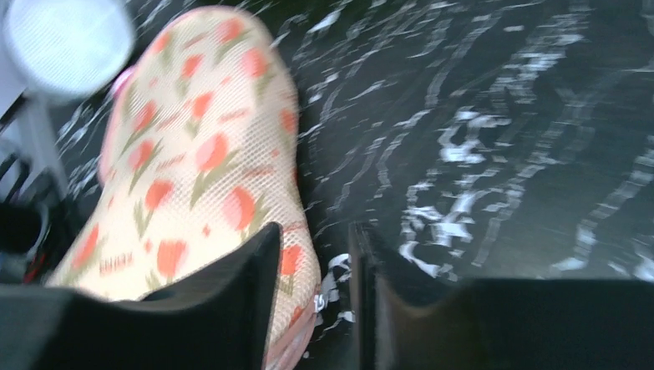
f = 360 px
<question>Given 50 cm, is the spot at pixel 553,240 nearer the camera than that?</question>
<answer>Yes</answer>
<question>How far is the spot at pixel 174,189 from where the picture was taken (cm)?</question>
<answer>Somewhere near 24.5 cm.</answer>
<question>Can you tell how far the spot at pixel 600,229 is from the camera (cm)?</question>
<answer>It's about 19.1 cm away.</answer>
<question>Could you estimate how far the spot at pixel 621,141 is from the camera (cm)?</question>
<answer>It's roughly 20.0 cm from the lens.</answer>
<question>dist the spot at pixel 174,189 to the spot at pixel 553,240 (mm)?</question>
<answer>I get 236 mm.</answer>
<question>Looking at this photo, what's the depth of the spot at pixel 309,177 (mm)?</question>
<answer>292 mm or so.</answer>
